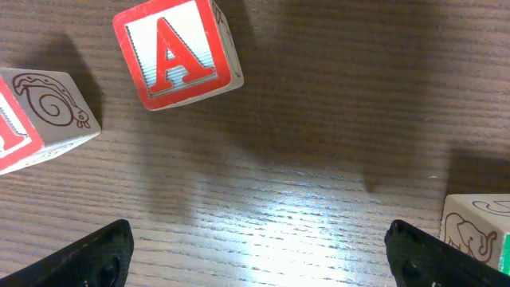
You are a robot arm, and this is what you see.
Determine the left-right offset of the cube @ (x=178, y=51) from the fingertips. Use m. Looks like 0.023 metres left.
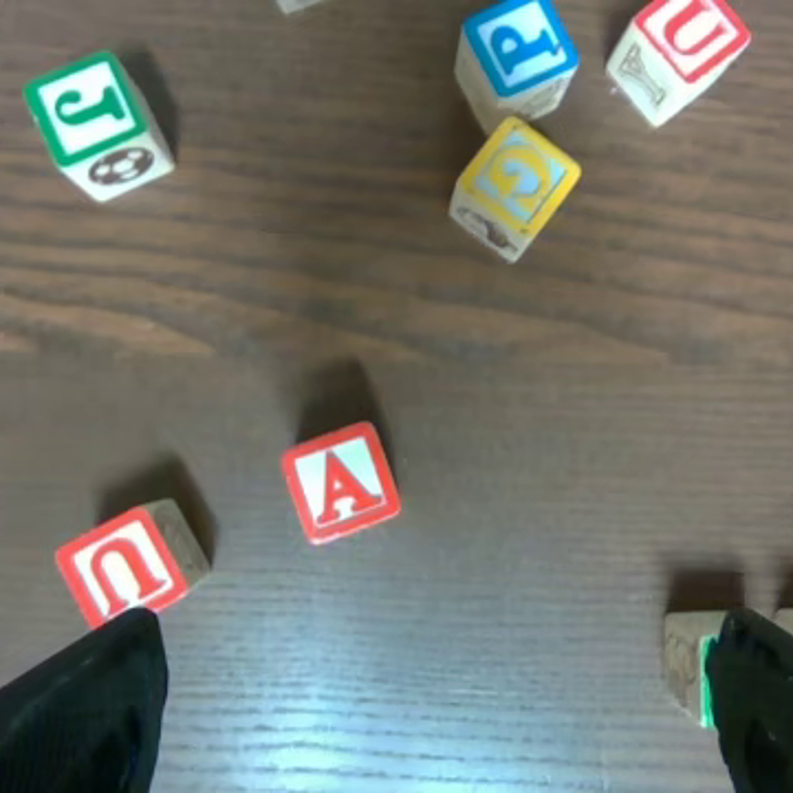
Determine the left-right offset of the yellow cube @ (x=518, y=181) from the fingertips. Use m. Looks like 0.028 metres right.
